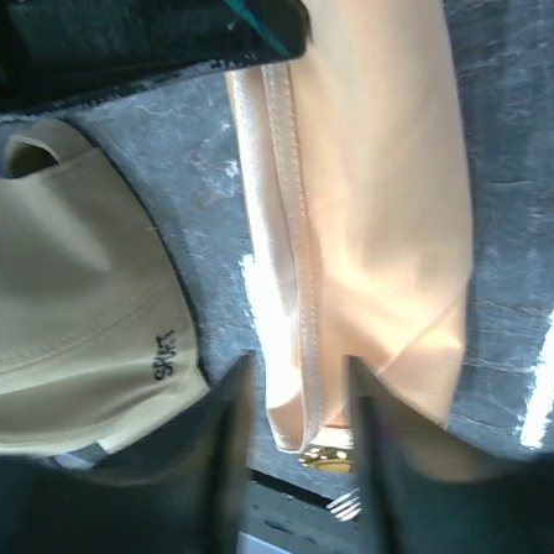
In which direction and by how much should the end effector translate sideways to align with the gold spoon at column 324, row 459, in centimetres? right: 1.2
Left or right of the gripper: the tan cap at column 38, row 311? left
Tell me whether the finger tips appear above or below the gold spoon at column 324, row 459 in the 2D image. above
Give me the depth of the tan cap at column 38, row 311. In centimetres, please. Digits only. 20.1
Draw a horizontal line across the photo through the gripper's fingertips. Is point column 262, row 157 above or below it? above
